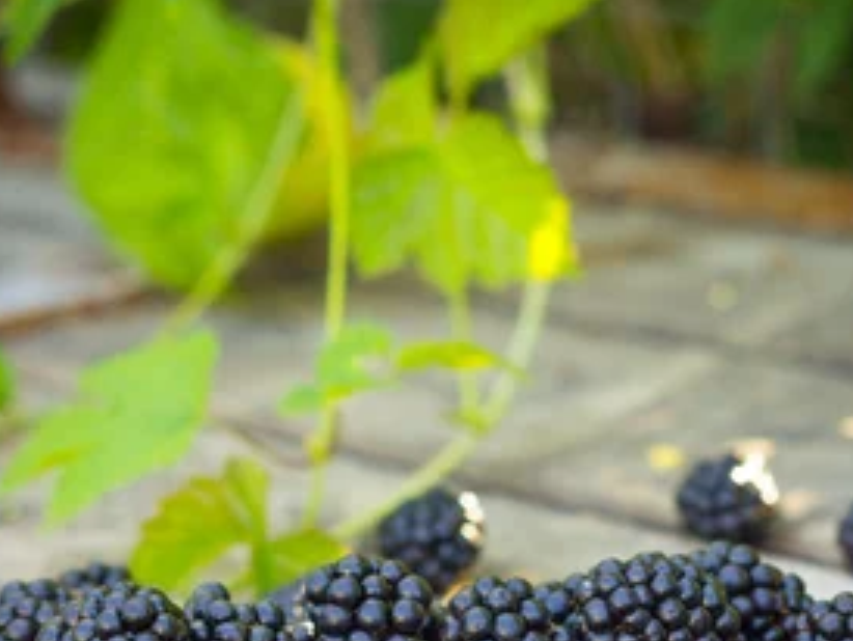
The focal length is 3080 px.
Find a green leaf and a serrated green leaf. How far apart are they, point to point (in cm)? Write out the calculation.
Green leaf: pixel (179, 132), depth ≈ 64.0 cm
Serrated green leaf: pixel (119, 424), depth ≈ 49.4 cm
Gap across the image ≈ 7.6 cm
Depth gap = 64.0 - 49.4 = 14.6 cm
Straight-line distance = √(gap across the image² + depth gap²) = √(7.6² + 14.6²) = 16.5 cm
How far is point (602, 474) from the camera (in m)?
0.56
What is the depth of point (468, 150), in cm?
54.8
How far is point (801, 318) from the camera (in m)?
0.64
